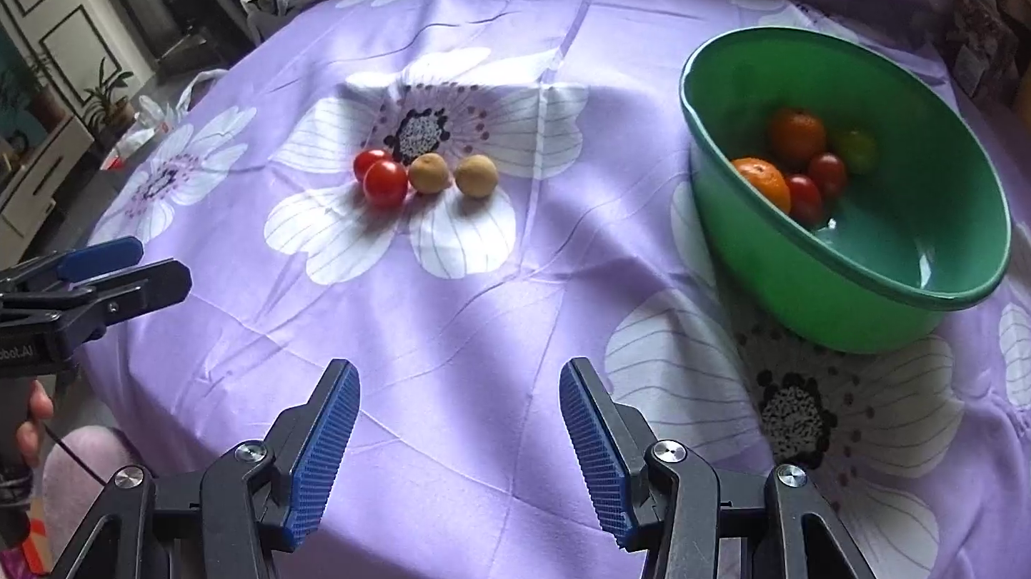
For a two-finger grasp, how wide is the tomato at pixel (384, 184)?
a) 2.9cm
b) 1.4cm
c) 0.6cm
Answer:
a)
How far is the tomato at pixel (384, 184) from the fruit at pixel (756, 171)?
a) 10.5cm
b) 21.3cm
Answer:
b)
Along the viewing direction, how far away is the fruit at pixel (756, 171)?
a) 8.8cm
b) 2.1cm
c) 4.3cm
d) 18.0cm
Answer:
d)
